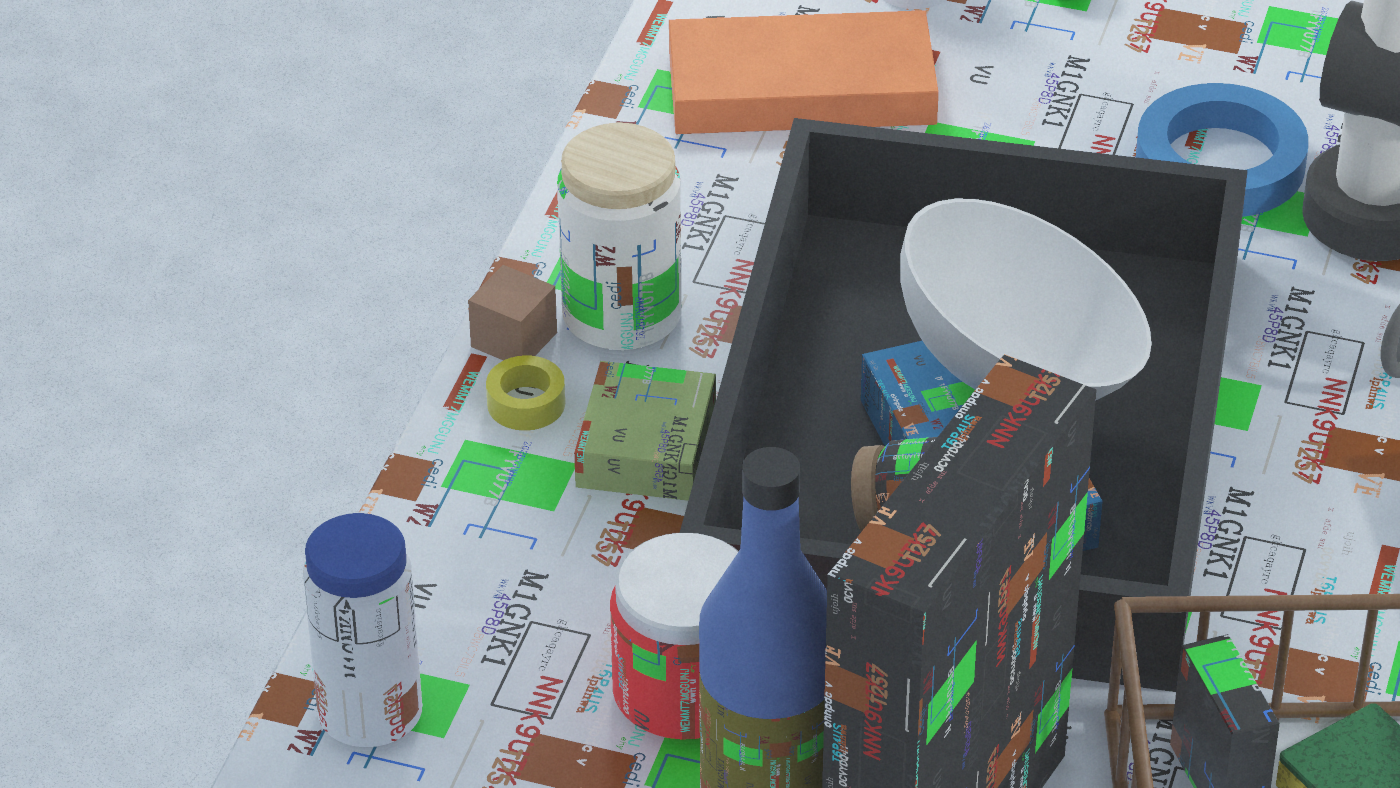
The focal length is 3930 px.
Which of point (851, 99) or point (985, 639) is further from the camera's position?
point (851, 99)

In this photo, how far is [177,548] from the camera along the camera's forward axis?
11.270 ft

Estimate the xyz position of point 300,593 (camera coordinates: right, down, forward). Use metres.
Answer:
(-0.345, 0.172, 3.394)

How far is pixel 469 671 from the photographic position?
234.2cm

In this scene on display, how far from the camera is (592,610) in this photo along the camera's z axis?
2379mm

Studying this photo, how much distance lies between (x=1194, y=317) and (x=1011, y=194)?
14.6cm

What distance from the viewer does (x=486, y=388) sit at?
2.499 m

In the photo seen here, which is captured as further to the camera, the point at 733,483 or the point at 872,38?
the point at 872,38

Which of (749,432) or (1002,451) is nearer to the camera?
(1002,451)

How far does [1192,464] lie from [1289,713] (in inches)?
6.44

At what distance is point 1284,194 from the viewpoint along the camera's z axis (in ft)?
8.696

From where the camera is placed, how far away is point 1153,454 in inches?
97.33

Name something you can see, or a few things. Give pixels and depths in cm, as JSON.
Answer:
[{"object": "bowl", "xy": [1018, 297], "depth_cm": 249.9}, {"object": "jar", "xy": [620, 236], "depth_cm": 247.7}]

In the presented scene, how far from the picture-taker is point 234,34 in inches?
156.41

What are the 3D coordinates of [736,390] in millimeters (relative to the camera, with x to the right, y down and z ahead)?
(22, -2, 2411)

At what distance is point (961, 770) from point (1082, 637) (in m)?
0.216

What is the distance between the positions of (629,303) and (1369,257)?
1.632 feet

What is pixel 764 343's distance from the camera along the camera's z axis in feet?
8.208
